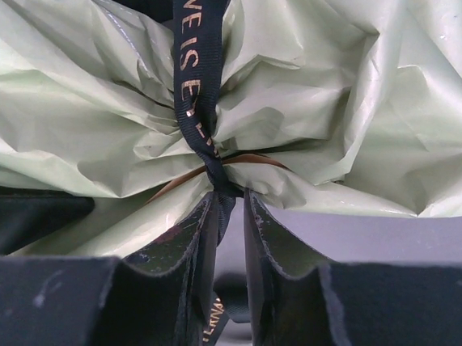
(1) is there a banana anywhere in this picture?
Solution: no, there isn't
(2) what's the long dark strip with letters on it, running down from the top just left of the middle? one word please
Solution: ribbon
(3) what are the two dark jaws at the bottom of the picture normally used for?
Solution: they're used for gripping and holding things.
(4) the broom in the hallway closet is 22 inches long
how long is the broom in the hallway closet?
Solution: 22 inches
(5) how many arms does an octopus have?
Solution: eight arms
(6) Robot, how far are your fingertips from the black ribbon at (194, 78)?
Solution: around 5.9 cm
